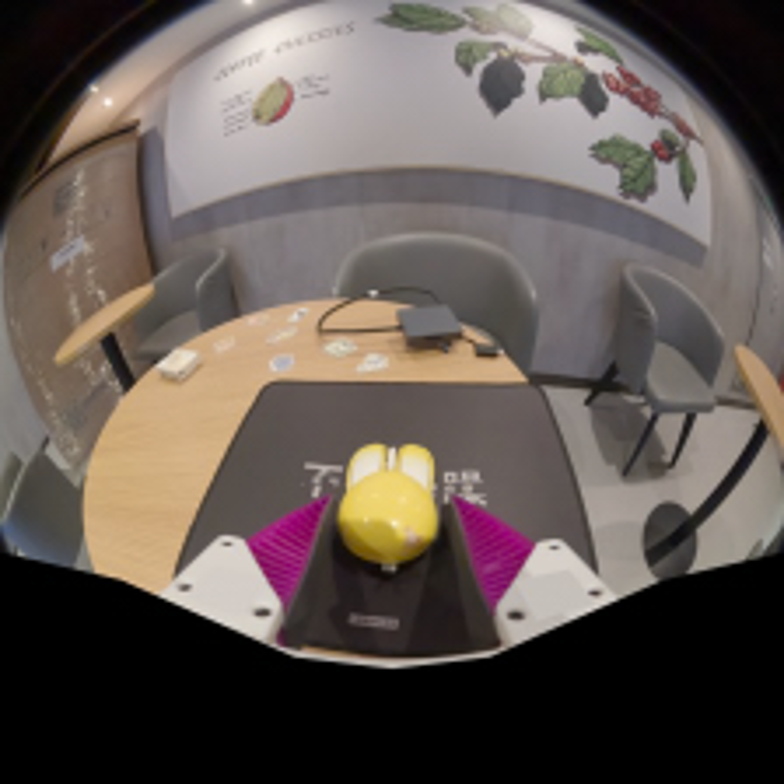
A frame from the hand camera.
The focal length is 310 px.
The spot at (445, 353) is zero centimetres above the tabletop.
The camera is twenty centimetres above the tabletop.
